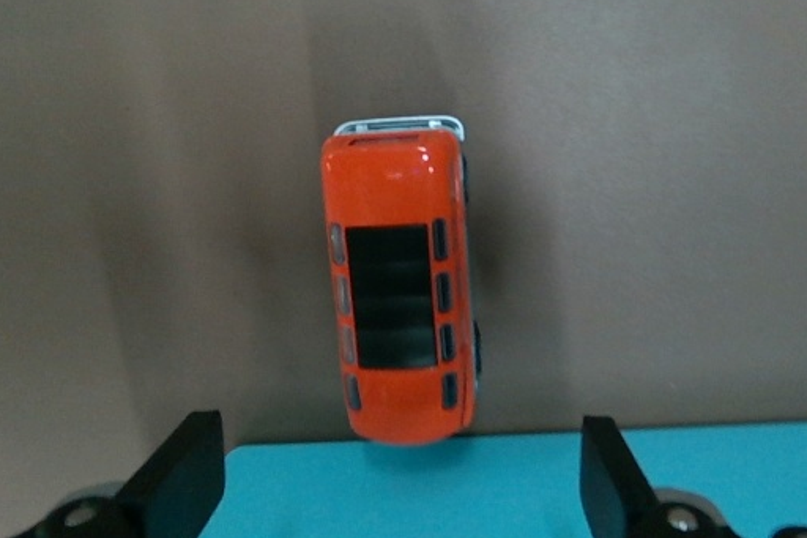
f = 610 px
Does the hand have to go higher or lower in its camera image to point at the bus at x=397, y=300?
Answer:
up
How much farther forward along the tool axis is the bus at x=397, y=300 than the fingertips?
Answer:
approximately 3.6 centimeters
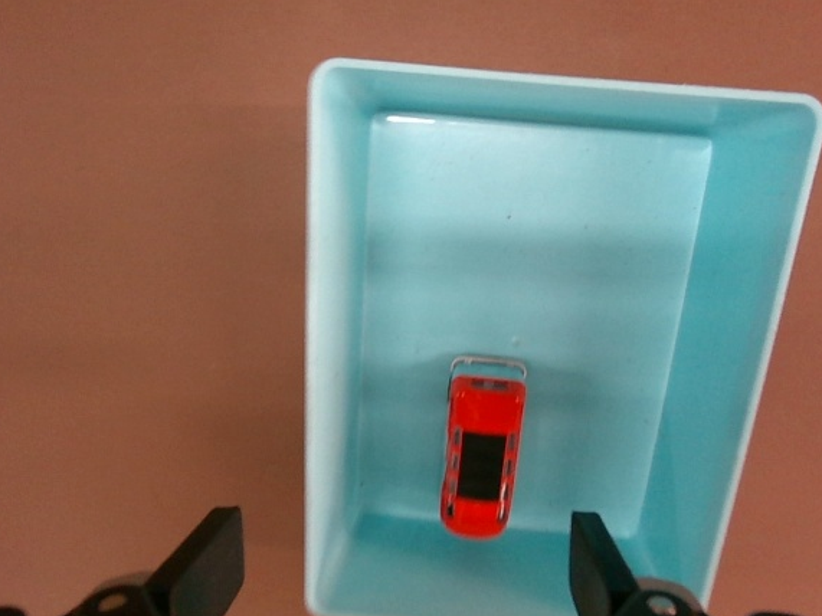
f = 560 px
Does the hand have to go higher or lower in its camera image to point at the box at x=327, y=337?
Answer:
up
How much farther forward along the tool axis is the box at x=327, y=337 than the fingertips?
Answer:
approximately 15.9 centimeters
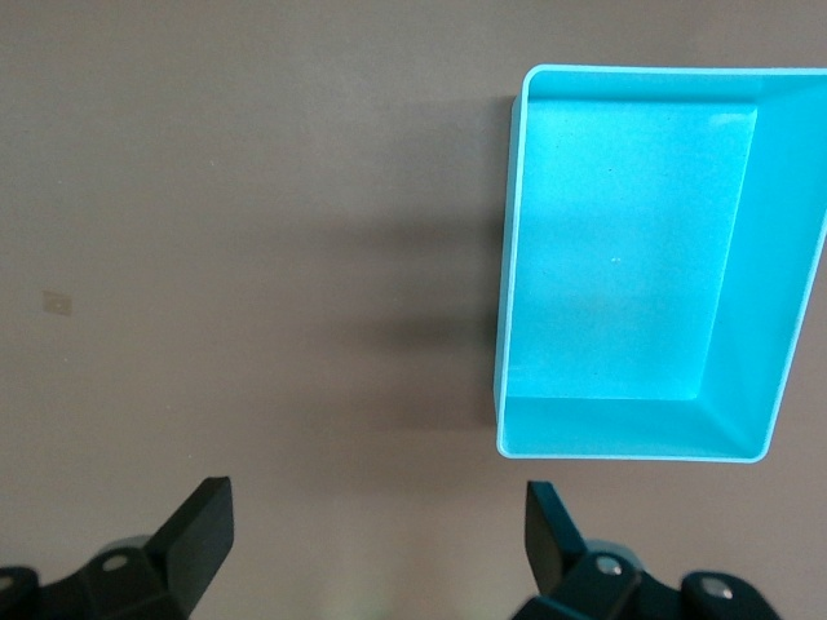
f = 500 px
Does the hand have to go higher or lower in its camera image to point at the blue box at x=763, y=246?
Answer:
up
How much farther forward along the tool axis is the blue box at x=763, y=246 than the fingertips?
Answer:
approximately 28.6 centimeters
